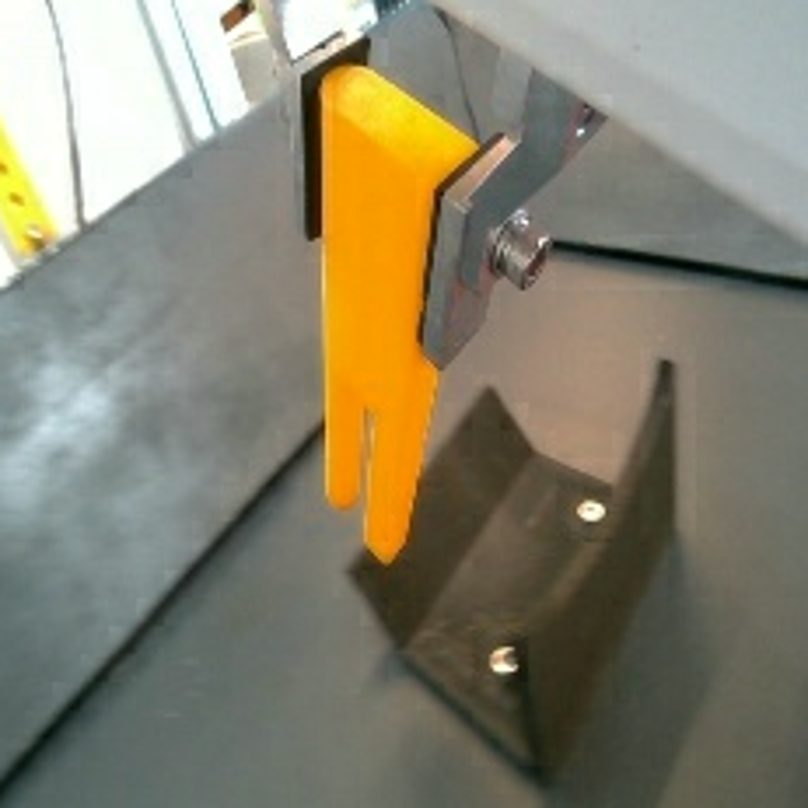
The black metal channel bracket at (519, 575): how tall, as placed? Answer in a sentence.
Its top is 6.7 cm up.
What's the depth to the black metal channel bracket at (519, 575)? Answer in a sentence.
It's 27.0 cm away.
